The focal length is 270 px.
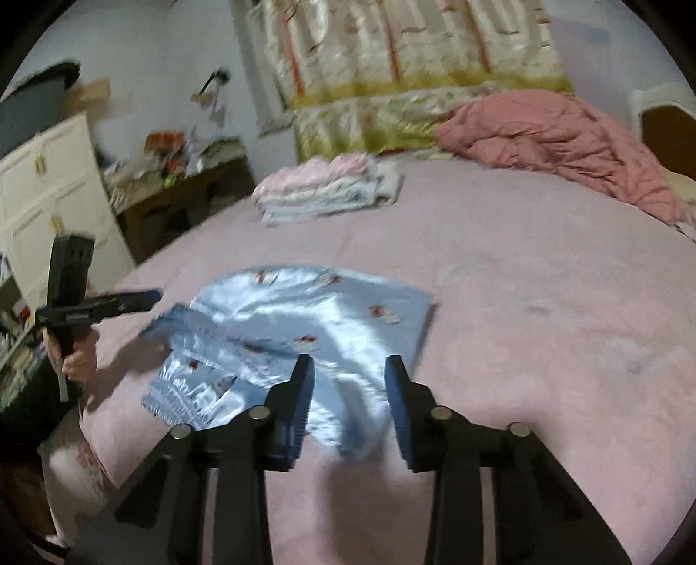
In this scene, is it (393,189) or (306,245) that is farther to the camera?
(393,189)

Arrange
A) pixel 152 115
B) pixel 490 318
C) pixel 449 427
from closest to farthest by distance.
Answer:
pixel 449 427, pixel 490 318, pixel 152 115

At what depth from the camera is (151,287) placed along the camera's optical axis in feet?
1.63

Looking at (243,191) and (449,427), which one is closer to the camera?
(449,427)

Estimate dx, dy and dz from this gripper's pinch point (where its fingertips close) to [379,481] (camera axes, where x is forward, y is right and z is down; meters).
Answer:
(0.001, 0.018, 0.076)

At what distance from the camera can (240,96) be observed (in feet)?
4.23

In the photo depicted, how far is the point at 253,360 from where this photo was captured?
0.684 ft

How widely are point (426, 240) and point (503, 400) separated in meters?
0.28

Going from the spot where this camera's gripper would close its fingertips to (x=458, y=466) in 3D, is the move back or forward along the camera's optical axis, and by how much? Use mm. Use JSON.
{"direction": "back", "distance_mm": 76}

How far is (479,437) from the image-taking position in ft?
0.21

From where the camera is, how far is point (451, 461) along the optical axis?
55 mm

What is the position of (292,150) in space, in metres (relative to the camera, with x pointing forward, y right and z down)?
(1.428, -0.330, -0.861)

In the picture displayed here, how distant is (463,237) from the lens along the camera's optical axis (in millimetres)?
373

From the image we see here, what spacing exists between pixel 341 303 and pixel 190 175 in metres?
1.45

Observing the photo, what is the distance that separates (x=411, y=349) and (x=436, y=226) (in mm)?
288

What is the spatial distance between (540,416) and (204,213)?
1759 mm

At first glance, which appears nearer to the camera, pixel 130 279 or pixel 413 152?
pixel 130 279

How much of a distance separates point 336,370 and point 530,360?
156mm

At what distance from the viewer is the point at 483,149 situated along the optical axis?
29.18 inches

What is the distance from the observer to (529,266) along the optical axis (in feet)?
0.91

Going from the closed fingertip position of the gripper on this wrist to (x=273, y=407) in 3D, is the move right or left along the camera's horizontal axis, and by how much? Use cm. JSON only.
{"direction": "left", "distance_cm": 2.6}

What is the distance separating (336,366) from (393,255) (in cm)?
21.4

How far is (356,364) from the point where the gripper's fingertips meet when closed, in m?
0.08

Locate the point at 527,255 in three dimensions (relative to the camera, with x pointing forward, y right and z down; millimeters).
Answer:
(295, 239, -50)

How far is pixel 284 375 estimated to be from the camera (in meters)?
0.20

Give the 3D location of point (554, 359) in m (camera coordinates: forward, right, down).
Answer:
(0.163, 0.166, 0.053)

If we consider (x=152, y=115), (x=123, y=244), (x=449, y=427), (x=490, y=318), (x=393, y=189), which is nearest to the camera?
(x=449, y=427)
